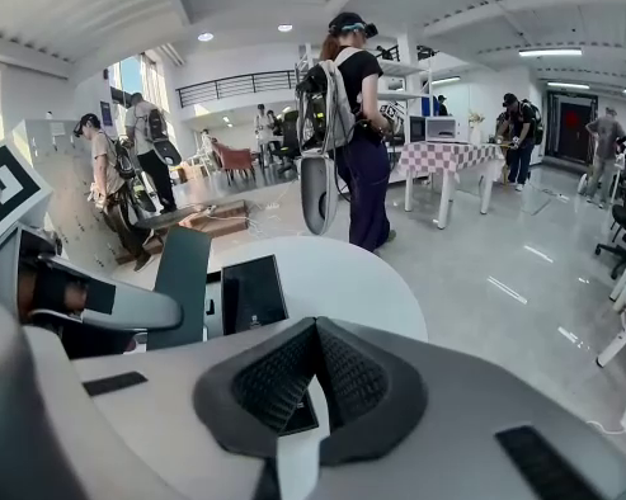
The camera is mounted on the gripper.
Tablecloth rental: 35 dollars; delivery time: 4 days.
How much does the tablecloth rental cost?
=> The tablecloth rental costs 35 dollars.
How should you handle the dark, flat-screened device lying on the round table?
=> Grip it gently by its edges and avoid pressing on the screen.
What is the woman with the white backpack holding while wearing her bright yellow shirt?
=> Her shirt is black, not yellow.
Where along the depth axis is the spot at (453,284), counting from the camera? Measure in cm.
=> About 111.4 centimeters.
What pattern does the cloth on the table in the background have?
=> A checkered pattern.
